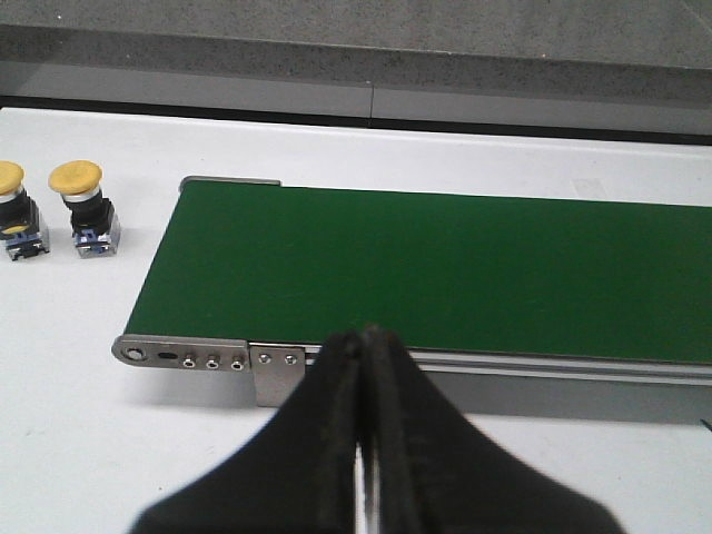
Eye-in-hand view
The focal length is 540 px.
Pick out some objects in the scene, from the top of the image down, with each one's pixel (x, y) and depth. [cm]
small bottle with orange cap: [96, 226]; 44.3 cm
small bottle with orange cap: [23, 231]; 43.7 cm
green metal tray: [239, 270]; 36.9 cm

